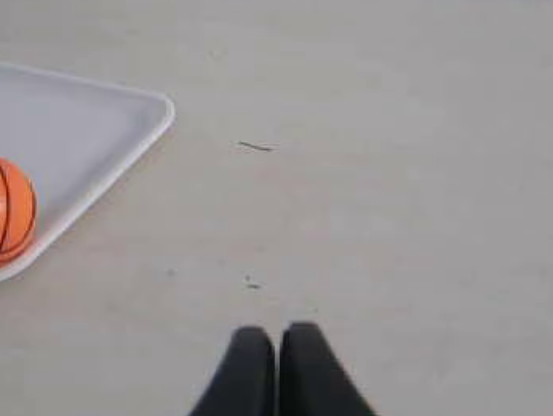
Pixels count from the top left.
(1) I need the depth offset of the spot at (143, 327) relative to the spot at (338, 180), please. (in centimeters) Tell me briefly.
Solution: Estimated -8.5 cm.
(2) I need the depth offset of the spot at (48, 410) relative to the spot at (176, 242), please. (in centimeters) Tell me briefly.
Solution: Estimated -8.2 cm.
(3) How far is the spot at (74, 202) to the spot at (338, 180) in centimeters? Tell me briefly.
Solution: Roughly 15.1 cm in a straight line.
